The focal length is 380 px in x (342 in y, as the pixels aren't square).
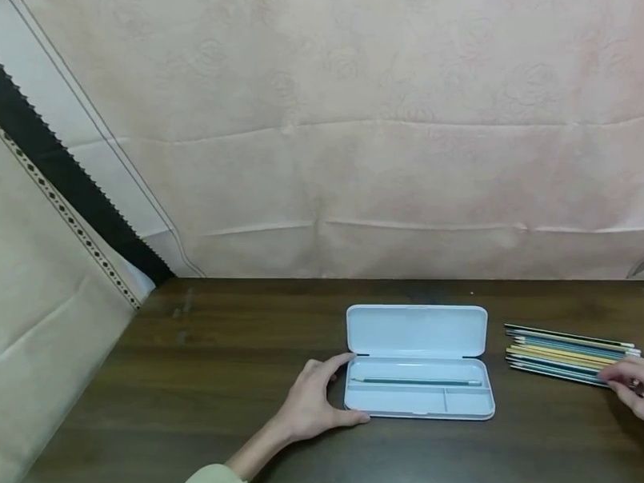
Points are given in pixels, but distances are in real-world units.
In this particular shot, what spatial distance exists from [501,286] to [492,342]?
14.7 cm

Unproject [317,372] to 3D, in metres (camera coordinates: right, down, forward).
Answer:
(-0.005, 0.201, 0.537)

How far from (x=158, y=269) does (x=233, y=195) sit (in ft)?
0.956

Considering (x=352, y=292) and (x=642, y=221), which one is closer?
(x=642, y=221)

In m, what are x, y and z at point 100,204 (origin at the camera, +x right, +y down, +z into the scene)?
(-0.335, -0.063, 0.610)

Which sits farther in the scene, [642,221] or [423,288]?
[423,288]

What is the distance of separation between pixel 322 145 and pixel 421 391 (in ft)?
1.323

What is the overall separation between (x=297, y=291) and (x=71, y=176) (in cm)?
40.2

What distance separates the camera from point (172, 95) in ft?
1.494

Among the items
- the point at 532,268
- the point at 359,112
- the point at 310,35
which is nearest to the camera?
the point at 310,35

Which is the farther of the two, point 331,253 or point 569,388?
point 331,253

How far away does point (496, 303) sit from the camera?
645 mm

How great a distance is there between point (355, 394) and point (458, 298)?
263 mm

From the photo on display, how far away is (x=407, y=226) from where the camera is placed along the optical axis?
0.597 meters

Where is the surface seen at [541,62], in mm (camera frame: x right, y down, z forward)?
(232, -209, 374)

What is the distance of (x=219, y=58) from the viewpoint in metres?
0.425

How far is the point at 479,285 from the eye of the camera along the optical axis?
69.0 centimetres

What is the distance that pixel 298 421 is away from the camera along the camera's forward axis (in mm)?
473

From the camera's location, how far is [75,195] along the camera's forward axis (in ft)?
1.928

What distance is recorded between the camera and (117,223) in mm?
652

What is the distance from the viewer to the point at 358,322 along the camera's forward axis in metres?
0.570

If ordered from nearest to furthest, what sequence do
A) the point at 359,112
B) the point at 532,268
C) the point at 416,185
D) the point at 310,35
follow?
1. the point at 310,35
2. the point at 359,112
3. the point at 416,185
4. the point at 532,268

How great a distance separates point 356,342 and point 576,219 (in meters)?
0.382
